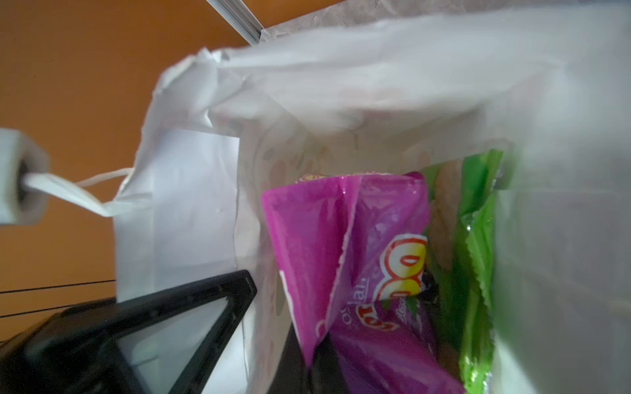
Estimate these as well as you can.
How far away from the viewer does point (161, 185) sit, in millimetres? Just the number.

99

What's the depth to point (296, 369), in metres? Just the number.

0.062

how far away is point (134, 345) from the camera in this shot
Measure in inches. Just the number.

3.4

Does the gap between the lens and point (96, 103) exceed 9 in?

Yes.

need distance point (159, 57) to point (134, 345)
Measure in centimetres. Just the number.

52.9

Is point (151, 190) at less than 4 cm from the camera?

No.

